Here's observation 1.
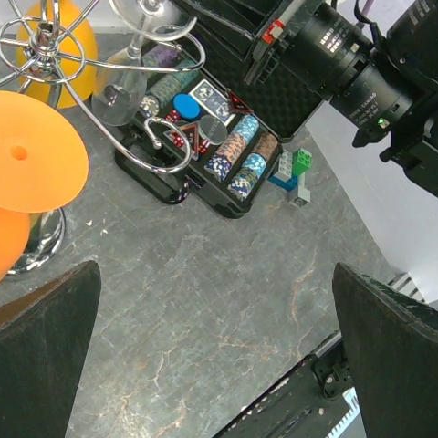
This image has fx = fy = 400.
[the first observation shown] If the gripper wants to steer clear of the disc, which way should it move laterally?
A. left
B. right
B
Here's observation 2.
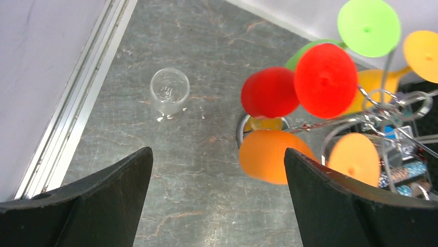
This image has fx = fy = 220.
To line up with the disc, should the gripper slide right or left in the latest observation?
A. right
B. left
A
